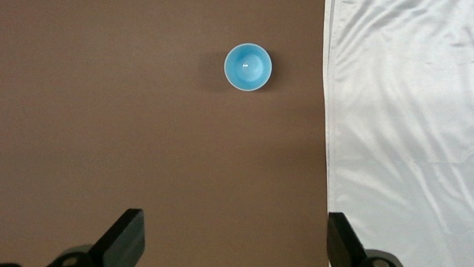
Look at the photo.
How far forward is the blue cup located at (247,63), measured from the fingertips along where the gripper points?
435 mm

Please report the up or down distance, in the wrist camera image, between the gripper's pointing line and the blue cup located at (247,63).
up by 108 mm

